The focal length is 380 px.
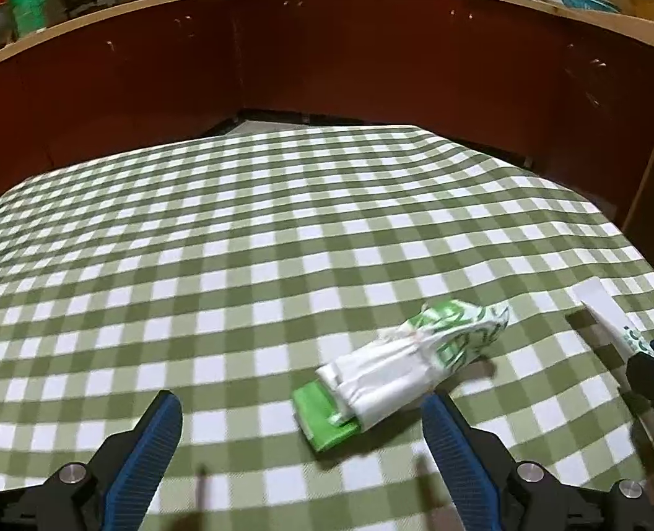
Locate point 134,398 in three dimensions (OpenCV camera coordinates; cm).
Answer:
(-8.7, 5.9, 14.9)

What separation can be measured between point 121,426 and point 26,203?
0.338 m

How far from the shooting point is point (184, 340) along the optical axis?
17.4cm

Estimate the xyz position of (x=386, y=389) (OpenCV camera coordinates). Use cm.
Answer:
(2.1, 4.2, 12.5)

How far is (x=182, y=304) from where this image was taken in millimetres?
191

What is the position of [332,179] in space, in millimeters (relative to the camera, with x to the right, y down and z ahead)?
(5, -70, 305)

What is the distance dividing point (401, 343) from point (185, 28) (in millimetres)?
1652

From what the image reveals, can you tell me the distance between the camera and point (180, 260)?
217mm

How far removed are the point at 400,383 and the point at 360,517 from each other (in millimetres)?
51

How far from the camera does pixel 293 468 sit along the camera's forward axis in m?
0.128

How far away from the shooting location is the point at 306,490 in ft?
0.399

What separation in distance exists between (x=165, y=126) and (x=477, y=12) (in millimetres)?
1322

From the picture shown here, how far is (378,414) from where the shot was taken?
0.123 meters

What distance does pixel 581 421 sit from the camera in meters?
0.132

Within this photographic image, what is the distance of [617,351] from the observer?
15.4cm

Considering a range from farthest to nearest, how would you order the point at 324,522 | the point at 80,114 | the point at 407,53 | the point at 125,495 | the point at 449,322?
the point at 407,53 → the point at 80,114 → the point at 449,322 → the point at 324,522 → the point at 125,495

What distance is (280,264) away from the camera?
211mm

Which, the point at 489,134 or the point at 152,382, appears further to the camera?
the point at 489,134

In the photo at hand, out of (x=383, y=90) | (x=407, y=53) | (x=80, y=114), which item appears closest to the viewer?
(x=80, y=114)

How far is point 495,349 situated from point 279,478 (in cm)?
11.2

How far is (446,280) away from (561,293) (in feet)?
0.228

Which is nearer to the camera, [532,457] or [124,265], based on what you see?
[532,457]

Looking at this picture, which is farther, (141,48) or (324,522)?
(141,48)
